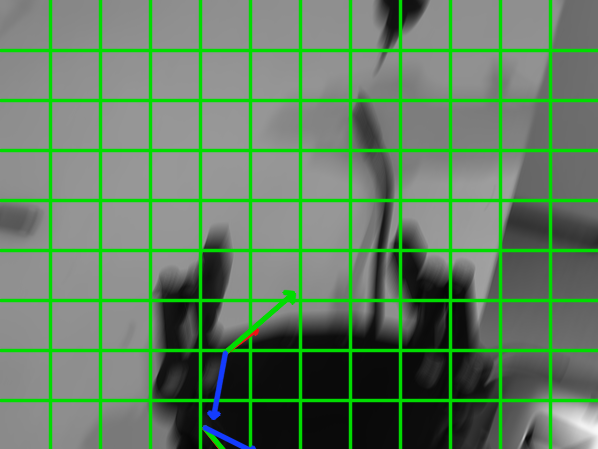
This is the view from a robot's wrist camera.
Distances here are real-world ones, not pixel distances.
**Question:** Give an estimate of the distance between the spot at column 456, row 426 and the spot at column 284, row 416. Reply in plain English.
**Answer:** The distance from the spot at column 456, row 426 to the spot at column 284, row 416 is 1.9 inches.

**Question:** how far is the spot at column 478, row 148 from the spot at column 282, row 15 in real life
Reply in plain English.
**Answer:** The direct distance between the spot at column 282, row 15 and the spot at column 478, row 148 works out to 9.4 inches.

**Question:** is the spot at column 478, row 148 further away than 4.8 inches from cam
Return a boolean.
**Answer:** true

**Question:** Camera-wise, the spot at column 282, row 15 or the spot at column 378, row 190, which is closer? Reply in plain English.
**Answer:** For the spot at column 282, row 15 versus the spot at column 378, row 190, closer to the camera is the spot at column 378, row 190.

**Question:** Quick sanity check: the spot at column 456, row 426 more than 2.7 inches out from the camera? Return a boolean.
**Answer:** true

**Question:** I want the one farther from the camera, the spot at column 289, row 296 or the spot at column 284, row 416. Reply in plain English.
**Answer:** Ranking the spot at column 289, row 296 and the spot at column 284, row 416 by depth, the farther comes out as the spot at column 289, row 296.

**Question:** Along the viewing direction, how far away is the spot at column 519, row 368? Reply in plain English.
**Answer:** The z-distance from the camera to the spot at column 519, row 368 is 32.7 inches.

